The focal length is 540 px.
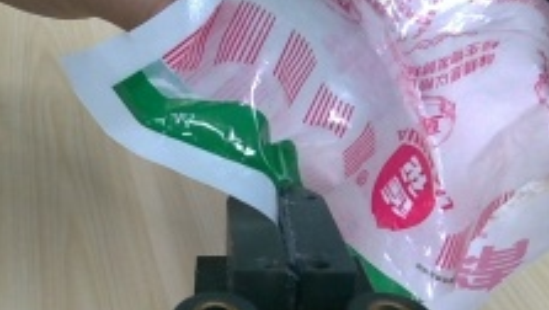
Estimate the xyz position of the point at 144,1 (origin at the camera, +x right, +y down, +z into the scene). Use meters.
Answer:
(-0.044, -0.051, 0.180)

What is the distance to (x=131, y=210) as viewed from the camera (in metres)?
0.29

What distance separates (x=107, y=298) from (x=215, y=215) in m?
0.08

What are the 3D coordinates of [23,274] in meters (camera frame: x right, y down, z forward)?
(-0.123, 0.058, 0.249)

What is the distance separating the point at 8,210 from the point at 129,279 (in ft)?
0.26

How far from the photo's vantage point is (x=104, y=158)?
31.6 centimetres

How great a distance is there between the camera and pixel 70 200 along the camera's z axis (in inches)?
11.33

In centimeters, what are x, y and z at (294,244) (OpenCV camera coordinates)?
(0.3, 1.5, 8.7)

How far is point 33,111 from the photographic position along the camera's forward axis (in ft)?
1.08

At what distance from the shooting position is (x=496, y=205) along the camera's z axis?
0.426 feet

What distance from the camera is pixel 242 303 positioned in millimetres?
73

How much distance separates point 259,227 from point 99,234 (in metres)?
0.21

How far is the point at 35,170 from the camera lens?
29.7 centimetres

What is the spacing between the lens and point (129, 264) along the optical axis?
268 mm

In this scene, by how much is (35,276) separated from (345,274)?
0.22 m

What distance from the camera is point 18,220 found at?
27.0 cm
